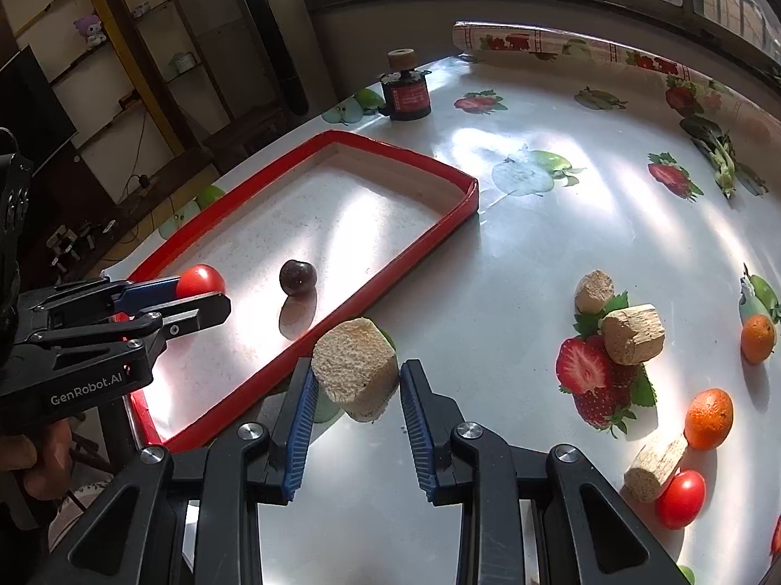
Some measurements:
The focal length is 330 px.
Would the beige spongy chunk near (355, 367) need a longer hook than the tomato near (199, 279) to pull it in to the camera?
Answer: No.
Seen from the camera, does reaching the beige spongy chunk near (355, 367) from its right put the hand between the tomato near (199, 279) and the beige spongy chunk near (355, 367)?
Answer: No.
Relative to the tomato near (199, 279), is steering to the right a move away from or toward it?
Answer: Away from.
When handing tools across in bottom-to-top image order, which of the beige spongy chunk near (355, 367) or the tomato near (199, 279) passes over last?
Answer: The tomato.
